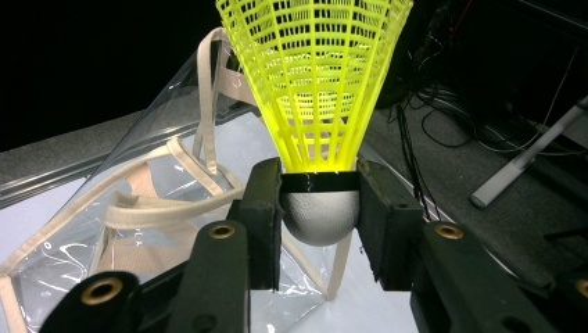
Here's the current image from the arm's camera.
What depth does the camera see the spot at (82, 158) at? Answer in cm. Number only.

114.3

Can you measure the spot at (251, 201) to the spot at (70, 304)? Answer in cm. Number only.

4.1

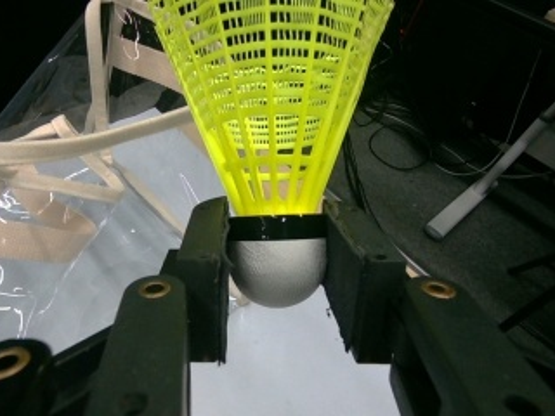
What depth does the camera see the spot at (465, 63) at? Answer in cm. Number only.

144.0

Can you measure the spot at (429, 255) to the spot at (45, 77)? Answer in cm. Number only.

128.0

